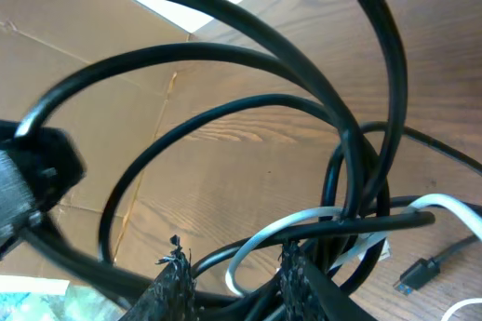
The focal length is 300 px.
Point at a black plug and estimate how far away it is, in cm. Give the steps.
Position in the image: (421, 273)
Endpoints: (397, 290), (435, 261)
Apparent size = √((435 - 397)² + (290 - 261)²) = 48 px
Physical size ≈ 4.0 cm
Distance = focal length × physical size / apparent size = 300 × 4.0 / 48 = 25.0 cm
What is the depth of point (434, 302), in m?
0.236
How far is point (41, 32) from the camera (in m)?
0.731
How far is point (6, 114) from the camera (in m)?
0.710
